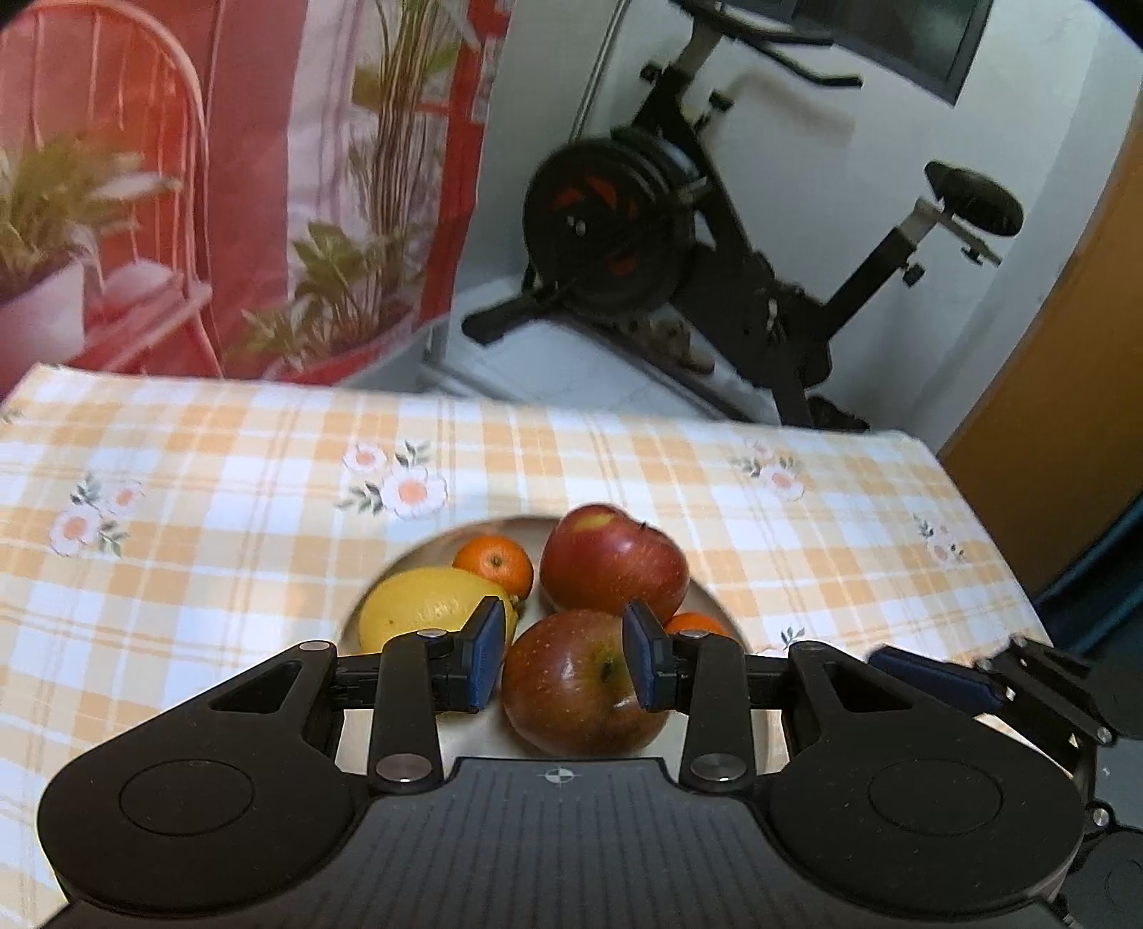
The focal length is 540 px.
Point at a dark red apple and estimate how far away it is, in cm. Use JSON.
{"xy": [601, 559], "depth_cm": 22.5}
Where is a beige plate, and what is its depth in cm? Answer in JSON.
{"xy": [486, 733], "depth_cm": 21.1}
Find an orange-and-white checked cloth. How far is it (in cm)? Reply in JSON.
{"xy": [188, 530], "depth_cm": 23.9}
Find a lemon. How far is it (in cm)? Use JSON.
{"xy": [422, 598], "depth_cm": 19.1}
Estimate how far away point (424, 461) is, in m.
0.32
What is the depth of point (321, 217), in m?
0.56
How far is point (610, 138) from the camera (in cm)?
103.7
